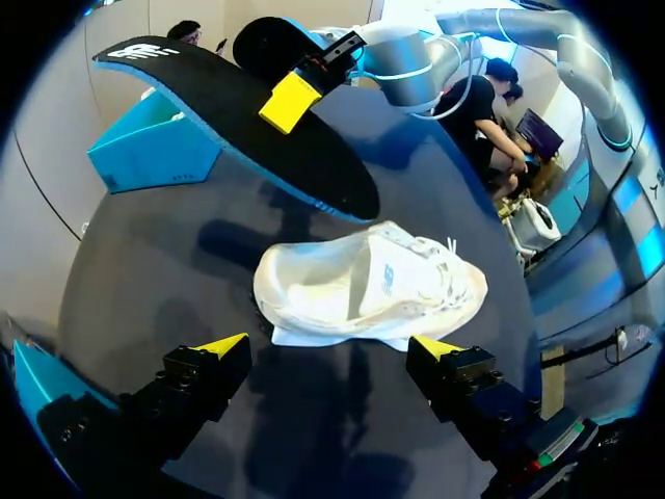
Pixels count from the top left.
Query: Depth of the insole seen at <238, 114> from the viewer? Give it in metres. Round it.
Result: 0.08
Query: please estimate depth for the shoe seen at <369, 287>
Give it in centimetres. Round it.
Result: 16
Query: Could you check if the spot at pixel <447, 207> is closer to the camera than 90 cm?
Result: yes
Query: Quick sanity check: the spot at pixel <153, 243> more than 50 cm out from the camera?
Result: no
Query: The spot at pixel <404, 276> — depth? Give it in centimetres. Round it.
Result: 19
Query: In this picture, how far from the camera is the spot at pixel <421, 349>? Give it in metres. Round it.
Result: 0.09
